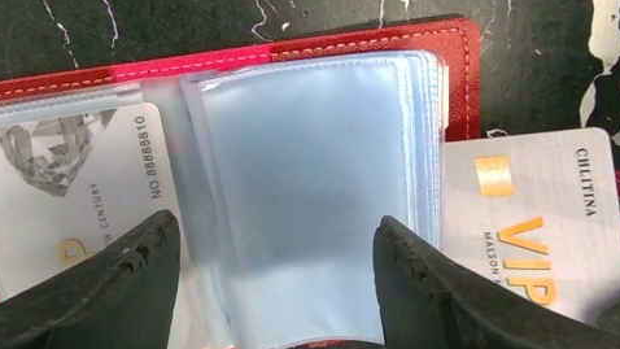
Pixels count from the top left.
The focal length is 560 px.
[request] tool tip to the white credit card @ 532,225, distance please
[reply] 6.8 cm
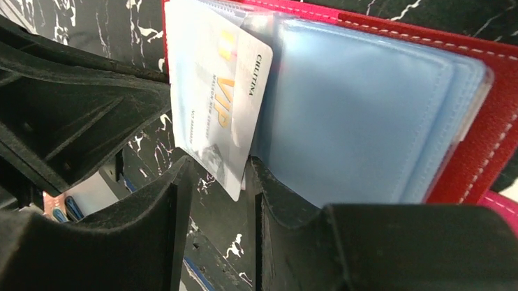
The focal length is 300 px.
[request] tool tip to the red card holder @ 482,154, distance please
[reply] 10.2 cm
